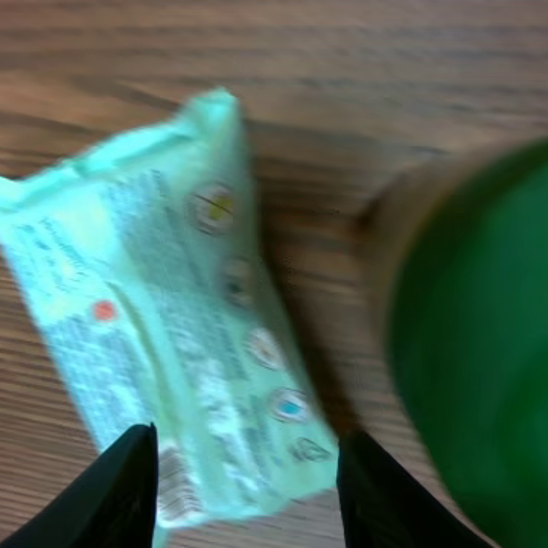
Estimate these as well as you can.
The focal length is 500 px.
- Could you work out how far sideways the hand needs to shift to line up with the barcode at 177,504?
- 2.3 cm to the left.
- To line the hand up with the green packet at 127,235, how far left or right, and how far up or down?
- 3.3 cm to the left, 2.7 cm up.
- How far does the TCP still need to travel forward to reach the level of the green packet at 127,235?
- 4.8 cm.
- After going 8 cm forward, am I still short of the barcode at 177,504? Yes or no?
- No.
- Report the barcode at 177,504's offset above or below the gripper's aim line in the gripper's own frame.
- 5.3 cm down.
